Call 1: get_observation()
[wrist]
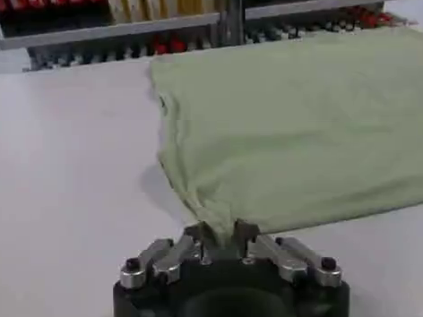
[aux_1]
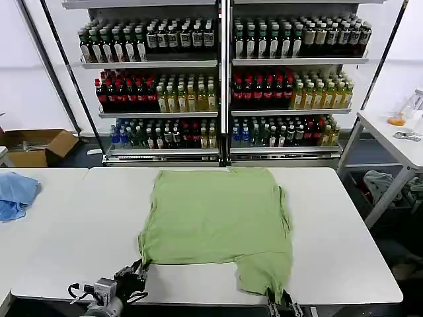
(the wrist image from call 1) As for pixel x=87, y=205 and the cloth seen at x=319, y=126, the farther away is the cloth seen at x=319, y=126.
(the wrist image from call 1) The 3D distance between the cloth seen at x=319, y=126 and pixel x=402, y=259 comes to 17.7 cm.
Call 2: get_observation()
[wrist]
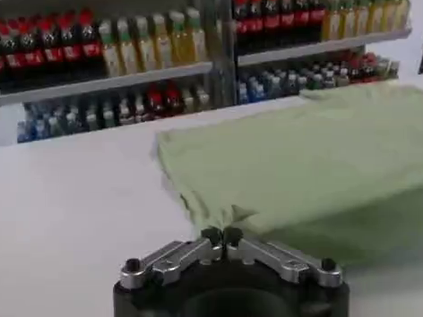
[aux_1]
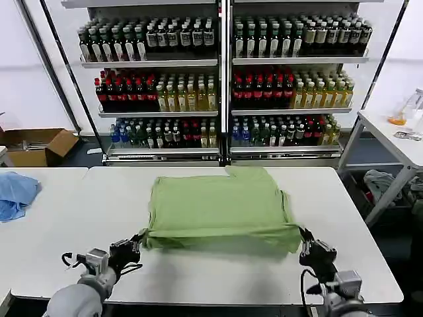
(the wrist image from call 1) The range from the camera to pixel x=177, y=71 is 52.0 cm.
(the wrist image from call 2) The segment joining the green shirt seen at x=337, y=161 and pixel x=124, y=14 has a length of 130.9 cm.
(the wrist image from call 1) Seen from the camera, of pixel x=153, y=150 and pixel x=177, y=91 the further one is pixel x=177, y=91.
